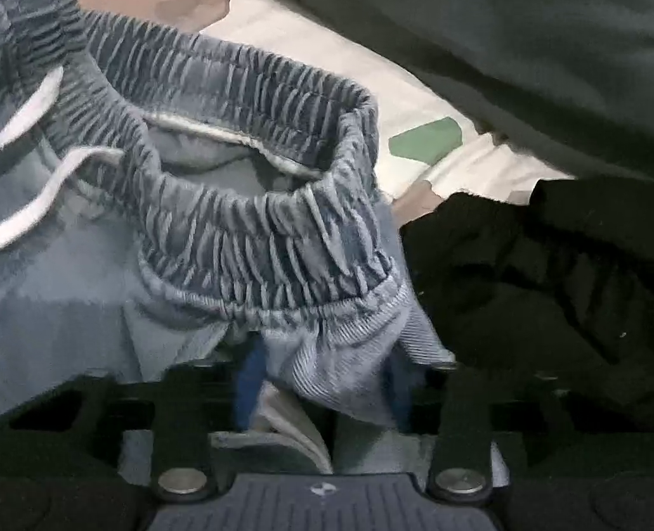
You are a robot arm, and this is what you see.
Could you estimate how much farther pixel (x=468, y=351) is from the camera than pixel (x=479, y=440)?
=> ~152 mm.
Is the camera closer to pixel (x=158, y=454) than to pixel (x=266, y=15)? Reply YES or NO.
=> YES.
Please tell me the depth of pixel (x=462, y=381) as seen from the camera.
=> ~88 mm.
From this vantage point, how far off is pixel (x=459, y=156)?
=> ~277 mm.
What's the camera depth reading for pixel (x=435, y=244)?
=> ~243 mm.
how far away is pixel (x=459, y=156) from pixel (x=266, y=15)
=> ~159 mm.
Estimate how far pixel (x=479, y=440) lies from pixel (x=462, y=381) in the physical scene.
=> ~22 mm.
